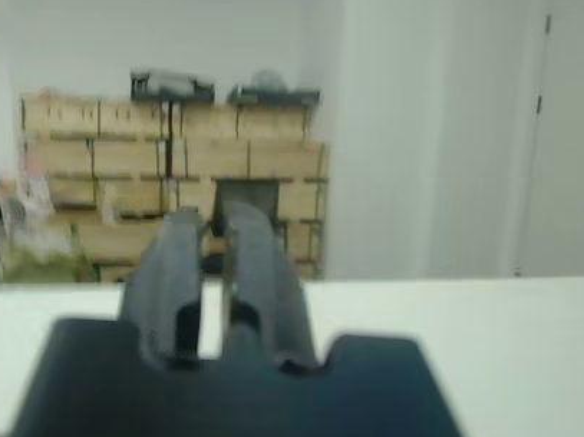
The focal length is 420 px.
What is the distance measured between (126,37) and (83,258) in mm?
1954

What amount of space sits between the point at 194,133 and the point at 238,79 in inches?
25.27

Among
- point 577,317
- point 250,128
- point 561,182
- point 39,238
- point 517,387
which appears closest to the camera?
point 517,387

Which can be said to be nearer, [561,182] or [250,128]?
[561,182]

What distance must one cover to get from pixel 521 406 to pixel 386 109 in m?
2.777

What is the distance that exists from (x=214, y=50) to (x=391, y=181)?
1.733 m

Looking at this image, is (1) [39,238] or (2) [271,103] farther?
(2) [271,103]

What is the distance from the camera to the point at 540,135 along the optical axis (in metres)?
2.914

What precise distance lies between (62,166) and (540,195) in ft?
10.505

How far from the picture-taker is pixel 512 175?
3.090 meters

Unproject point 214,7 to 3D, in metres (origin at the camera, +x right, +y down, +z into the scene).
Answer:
(-0.615, -1.669, 3.413)

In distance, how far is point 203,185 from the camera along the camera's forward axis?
10.054 ft

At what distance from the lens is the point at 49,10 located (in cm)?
315.9

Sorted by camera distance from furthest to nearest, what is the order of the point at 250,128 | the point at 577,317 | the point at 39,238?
the point at 250,128 → the point at 39,238 → the point at 577,317

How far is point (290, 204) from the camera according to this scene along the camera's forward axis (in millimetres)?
3159

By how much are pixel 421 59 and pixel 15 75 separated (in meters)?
3.007

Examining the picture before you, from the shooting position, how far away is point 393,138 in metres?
3.001

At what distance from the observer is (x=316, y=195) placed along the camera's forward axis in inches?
125.46

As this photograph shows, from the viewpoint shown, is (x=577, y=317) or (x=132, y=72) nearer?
(x=577, y=317)

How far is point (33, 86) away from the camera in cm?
316.3

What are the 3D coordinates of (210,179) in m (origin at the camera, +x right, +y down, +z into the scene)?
(-0.593, -0.287, 3.071)

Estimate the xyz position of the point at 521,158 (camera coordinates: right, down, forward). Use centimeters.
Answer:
(144.6, -37.7, 306.5)

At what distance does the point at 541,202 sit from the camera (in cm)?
288.1
